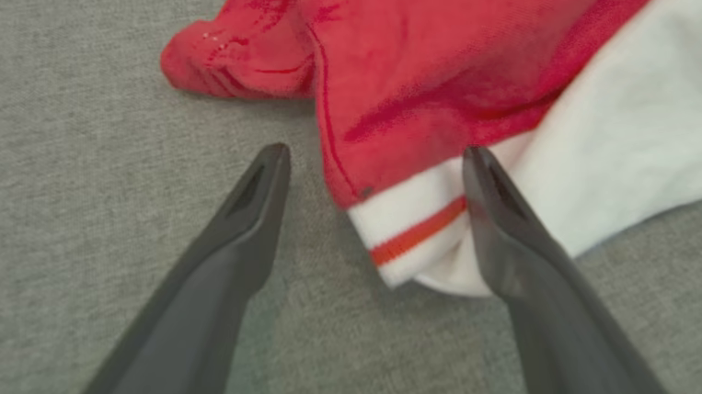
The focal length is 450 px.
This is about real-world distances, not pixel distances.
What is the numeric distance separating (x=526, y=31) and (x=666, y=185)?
52 mm

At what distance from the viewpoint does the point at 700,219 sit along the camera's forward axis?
0.407ft

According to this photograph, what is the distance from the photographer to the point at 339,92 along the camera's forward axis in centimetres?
8.6

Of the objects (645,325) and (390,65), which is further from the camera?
(645,325)

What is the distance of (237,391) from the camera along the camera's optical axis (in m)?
0.095

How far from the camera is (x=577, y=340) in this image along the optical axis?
6.4cm

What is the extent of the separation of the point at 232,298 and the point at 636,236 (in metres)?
0.105

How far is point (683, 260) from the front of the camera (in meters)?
0.118

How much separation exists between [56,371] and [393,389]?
67 mm

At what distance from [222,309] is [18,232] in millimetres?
66

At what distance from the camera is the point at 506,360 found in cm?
10.3

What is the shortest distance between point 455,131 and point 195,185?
0.066 metres

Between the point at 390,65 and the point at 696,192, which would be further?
the point at 696,192

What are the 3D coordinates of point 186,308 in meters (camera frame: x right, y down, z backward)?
(-0.024, 0.016, -0.070)

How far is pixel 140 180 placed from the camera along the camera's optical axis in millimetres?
115

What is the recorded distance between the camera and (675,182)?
106 millimetres

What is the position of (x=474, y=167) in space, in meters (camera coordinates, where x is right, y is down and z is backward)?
(0.025, -0.006, -0.092)

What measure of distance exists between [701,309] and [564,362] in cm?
7.5

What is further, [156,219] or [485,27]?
[156,219]

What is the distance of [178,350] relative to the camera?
0.216 feet

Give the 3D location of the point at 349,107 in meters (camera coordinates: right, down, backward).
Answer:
(0.000, -0.017, -0.085)
